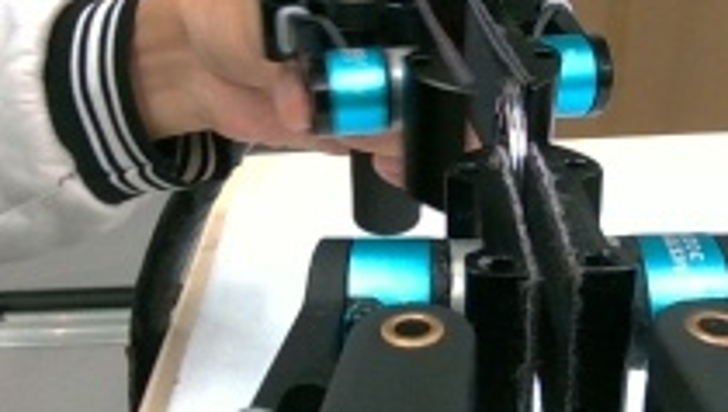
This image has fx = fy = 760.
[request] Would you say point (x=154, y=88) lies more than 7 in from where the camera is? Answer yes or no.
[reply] Yes.
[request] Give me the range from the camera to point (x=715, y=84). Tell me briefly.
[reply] About 77.6 in.
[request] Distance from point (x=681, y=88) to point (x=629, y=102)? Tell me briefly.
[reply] About 6.0 in.
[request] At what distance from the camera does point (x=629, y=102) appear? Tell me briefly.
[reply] It's roughly 77.4 in from the lens.
